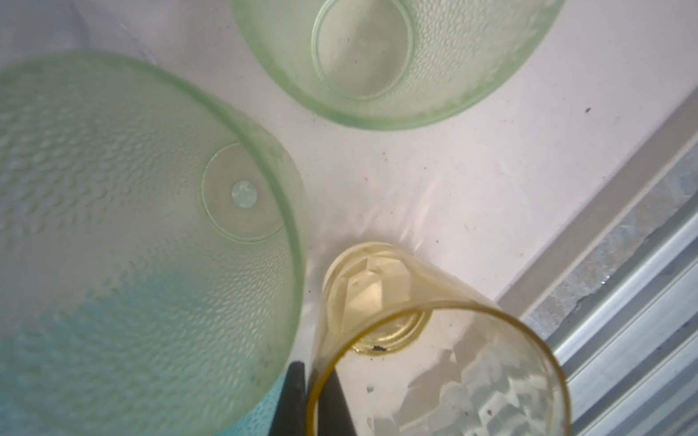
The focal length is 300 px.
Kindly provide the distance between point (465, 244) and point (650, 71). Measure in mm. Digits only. 104
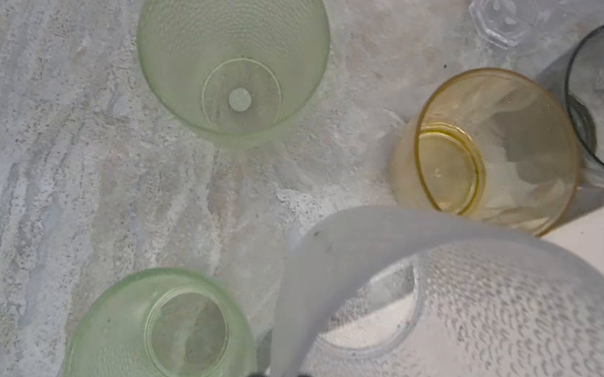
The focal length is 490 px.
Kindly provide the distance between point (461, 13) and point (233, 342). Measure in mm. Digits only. 230
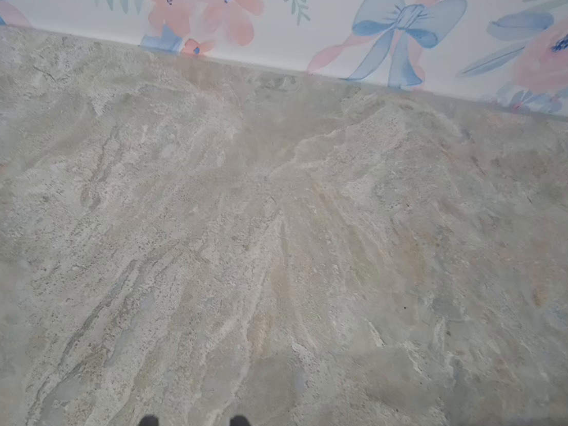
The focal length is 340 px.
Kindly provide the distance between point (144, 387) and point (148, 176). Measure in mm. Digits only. 181
